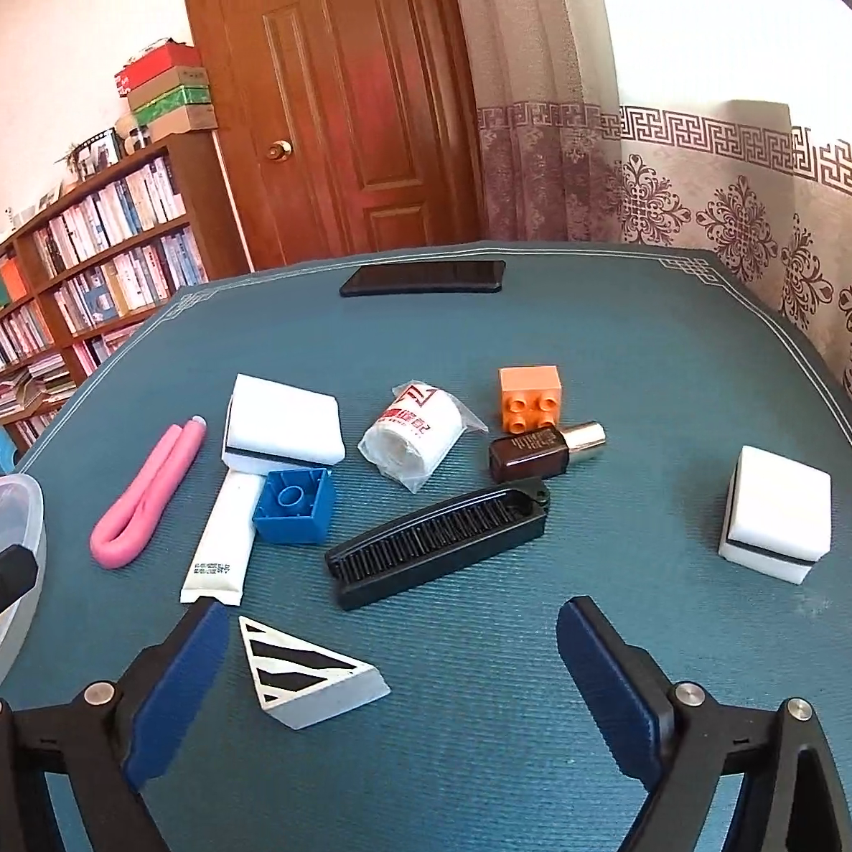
Is it correct to say that the black phone sits farther from the camera than the black comb? Answer in JSON.
Answer: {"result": "yes"}
With fake shallow focus locked on the nearest part of the scene, which of the black comb or the black phone would look softer? Answer in JSON.
Answer: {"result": "the black phone"}
Scanning the photo from top to bottom, do you reach the black comb after the black phone? Answer in JSON.
Answer: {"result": "yes"}
If the image is revealed gradually from the bottom up, which of the black phone or the black comb appears first? Answer in JSON.
Answer: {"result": "the black comb"}
